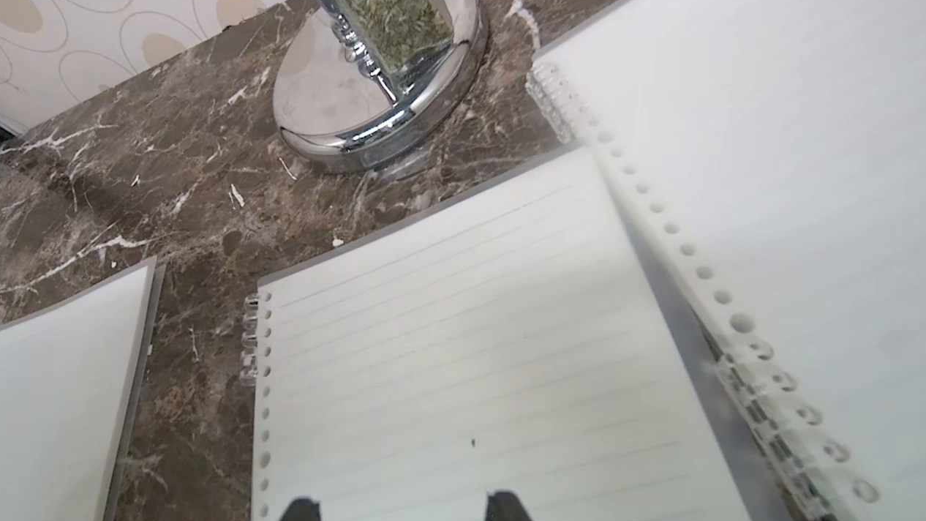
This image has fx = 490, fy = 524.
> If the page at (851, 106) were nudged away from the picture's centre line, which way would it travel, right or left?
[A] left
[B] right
B
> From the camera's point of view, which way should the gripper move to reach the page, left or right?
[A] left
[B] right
B
